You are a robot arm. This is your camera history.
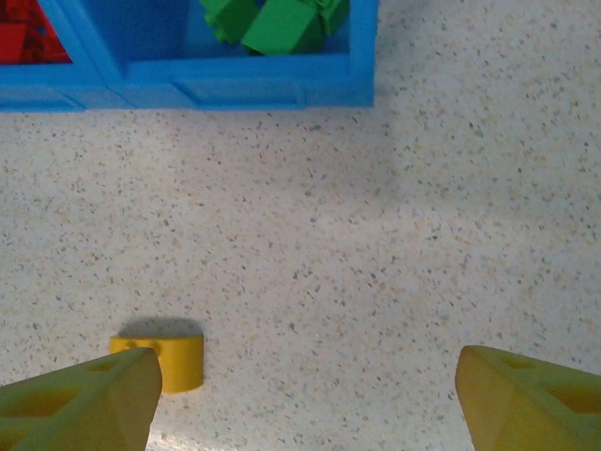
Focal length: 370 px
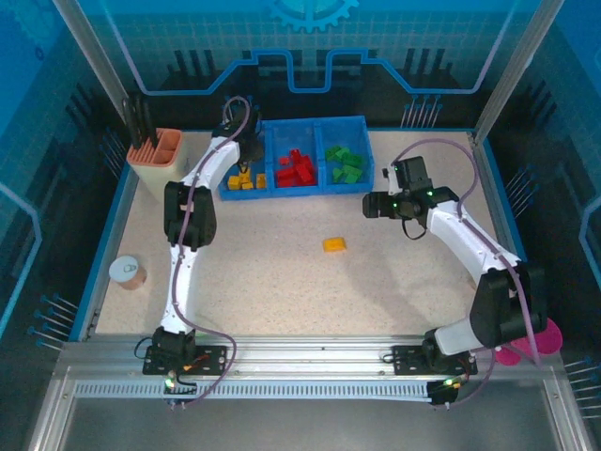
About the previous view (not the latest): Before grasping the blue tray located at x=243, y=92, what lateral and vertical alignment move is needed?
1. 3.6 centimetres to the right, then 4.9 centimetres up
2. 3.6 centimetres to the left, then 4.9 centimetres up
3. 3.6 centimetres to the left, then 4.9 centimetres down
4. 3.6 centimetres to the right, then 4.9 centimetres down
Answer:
2. 3.6 centimetres to the left, then 4.9 centimetres up
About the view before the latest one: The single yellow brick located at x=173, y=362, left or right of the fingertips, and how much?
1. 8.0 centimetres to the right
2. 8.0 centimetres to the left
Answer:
2. 8.0 centimetres to the left
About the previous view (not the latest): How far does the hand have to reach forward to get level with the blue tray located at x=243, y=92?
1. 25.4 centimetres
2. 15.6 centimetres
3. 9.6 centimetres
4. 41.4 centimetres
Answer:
2. 15.6 centimetres
